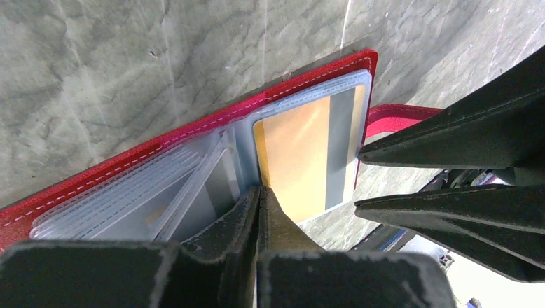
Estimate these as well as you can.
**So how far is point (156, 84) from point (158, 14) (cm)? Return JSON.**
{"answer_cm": 2.1}

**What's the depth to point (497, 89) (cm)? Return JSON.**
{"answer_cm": 11.6}

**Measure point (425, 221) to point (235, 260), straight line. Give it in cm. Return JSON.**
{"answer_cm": 10.4}

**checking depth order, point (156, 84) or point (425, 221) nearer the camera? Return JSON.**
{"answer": "point (156, 84)"}

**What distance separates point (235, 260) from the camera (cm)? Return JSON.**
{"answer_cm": 6.5}

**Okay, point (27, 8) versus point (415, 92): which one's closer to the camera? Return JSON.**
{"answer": "point (27, 8)"}

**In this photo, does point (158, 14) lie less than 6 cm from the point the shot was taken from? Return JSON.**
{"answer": false}

